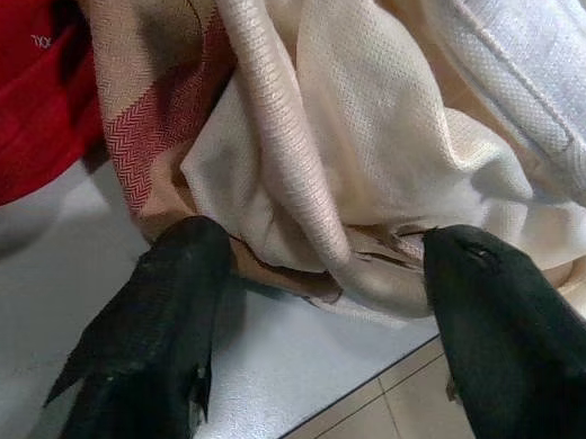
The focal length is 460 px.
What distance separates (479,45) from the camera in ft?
0.256

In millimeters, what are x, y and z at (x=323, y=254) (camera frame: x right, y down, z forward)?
(6, 7, 94)

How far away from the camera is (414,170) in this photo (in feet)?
0.285

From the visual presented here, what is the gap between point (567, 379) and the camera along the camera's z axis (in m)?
0.059

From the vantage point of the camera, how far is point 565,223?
108mm

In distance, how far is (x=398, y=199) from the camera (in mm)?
94

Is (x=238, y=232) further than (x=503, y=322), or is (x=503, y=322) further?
(x=238, y=232)

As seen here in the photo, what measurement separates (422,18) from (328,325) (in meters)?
0.089

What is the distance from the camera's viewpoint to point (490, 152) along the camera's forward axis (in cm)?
8.4

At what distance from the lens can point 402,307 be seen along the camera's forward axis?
4.44 inches

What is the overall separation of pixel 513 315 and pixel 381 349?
0.276 ft

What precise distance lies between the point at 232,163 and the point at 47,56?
4.8 centimetres

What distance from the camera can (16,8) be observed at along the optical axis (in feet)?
0.315

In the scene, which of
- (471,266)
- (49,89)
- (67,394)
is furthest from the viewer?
(49,89)

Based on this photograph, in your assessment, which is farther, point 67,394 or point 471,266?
point 471,266

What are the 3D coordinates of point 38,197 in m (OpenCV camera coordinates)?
(-0.064, -0.006, 0.115)

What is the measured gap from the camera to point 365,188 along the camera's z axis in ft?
0.311

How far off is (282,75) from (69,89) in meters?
0.060

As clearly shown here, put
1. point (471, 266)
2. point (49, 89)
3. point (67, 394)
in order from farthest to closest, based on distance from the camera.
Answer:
point (49, 89)
point (471, 266)
point (67, 394)

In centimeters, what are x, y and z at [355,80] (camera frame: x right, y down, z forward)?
(1.2, -2.6, 8.6)

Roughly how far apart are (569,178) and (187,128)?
0.268 ft

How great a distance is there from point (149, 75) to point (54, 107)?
26mm
